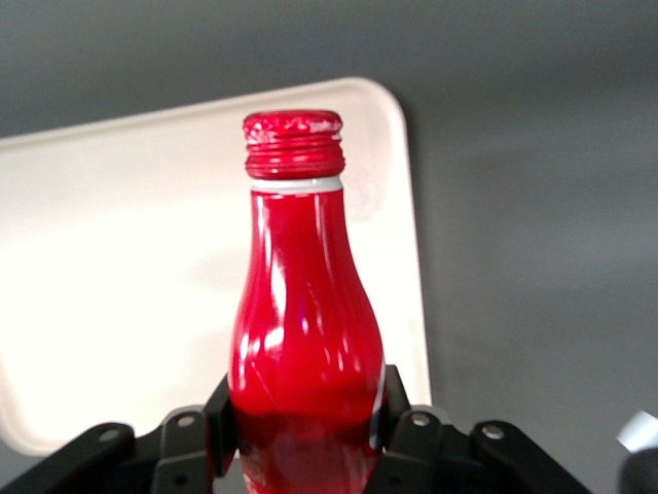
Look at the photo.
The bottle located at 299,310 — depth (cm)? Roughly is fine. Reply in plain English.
The camera sees the bottle located at 299,310 at a depth of 11 cm.

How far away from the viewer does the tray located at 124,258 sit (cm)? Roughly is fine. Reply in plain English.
Seen from the camera, the tray located at 124,258 lies at a depth of 31 cm.

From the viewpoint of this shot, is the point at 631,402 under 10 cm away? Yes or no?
No.

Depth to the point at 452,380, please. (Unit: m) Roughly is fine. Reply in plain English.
The estimated depth of the point at 452,380 from the camera is 0.28 m.

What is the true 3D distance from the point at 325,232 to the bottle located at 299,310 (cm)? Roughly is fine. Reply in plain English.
A string stretched from the point at 325,232 to the bottle located at 299,310 would measure 2 cm.

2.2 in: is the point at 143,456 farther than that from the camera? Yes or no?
Yes.

